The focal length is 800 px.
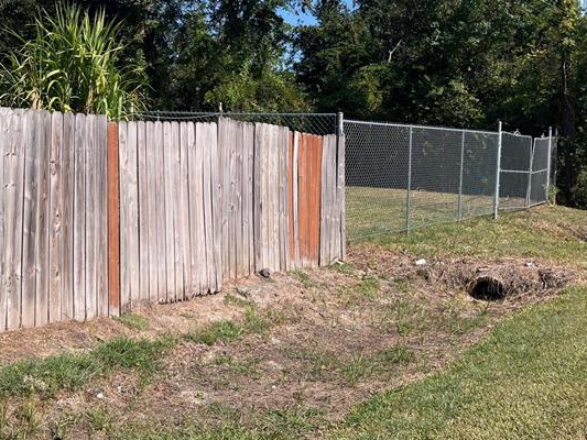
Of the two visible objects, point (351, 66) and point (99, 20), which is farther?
point (351, 66)

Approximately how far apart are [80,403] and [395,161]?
1893 centimetres

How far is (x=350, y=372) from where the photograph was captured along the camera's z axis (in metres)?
6.27

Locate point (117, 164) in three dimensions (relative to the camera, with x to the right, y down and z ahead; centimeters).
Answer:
(-143, -45, 638)

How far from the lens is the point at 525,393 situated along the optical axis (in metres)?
5.21

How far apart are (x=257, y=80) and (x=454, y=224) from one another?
1258 centimetres

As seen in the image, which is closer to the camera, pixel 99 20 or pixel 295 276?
pixel 99 20

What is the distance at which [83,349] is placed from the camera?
5595mm

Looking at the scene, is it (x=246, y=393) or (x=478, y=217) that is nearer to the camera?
(x=246, y=393)

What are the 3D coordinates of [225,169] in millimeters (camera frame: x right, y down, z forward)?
(-671, -491, 7802)

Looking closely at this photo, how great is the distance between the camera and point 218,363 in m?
6.16

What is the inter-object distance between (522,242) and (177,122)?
24.0 ft

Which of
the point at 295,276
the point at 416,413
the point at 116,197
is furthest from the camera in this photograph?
the point at 295,276

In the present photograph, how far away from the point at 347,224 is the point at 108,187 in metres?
6.95

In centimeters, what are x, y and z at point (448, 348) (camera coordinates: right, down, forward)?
(128, 106, 708)

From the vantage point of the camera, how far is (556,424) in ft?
15.0

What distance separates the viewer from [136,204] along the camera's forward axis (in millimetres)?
6619

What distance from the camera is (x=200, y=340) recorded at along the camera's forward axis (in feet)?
21.3

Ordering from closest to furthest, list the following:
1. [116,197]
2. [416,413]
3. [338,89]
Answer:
[416,413], [116,197], [338,89]

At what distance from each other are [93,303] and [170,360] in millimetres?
783

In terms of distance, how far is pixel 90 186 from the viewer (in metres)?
6.12

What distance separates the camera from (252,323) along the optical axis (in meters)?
7.24

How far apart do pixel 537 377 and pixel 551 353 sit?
74 centimetres
